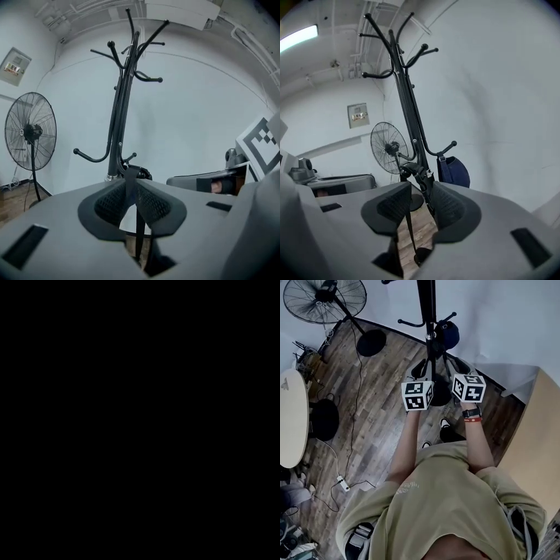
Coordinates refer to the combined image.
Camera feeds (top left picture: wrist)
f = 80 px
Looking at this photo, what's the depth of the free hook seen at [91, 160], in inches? around 10.2 in
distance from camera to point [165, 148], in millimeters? around 713 mm
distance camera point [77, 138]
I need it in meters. around 0.759 m
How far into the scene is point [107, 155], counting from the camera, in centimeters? around 26.9 cm
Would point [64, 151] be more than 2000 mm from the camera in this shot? no
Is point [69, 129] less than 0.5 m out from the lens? no
